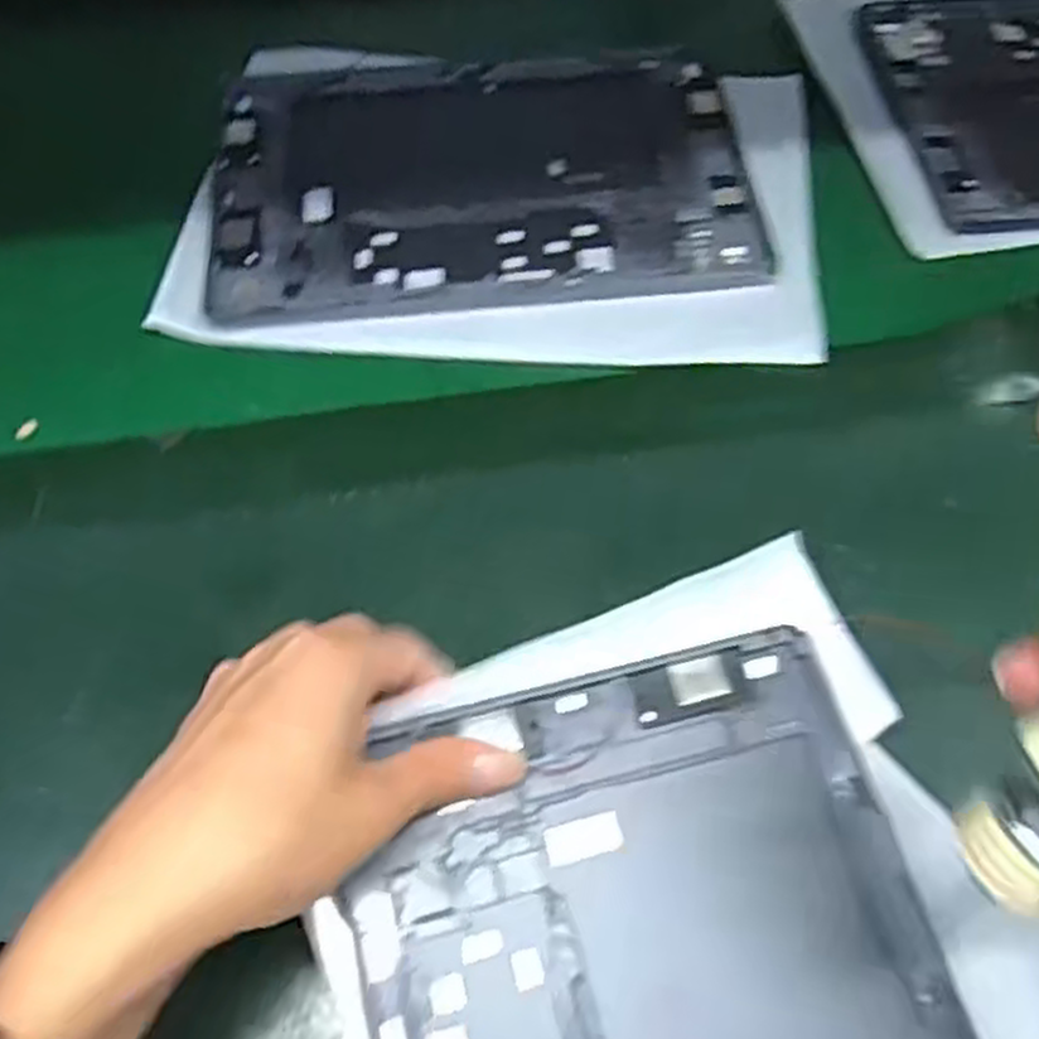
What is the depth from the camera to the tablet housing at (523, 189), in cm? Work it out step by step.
Opposite edges: (212, 207), (744, 168)
True size across the line of sight ≈ 25.6 cm
Apparent size = √((744 − 212)² + (207 − 168)²) = 533 px
Focal length ≈ 990 px
Depth = focal length × true size / apparent size = 990 × 25.6 / 533 = 47.5 cm
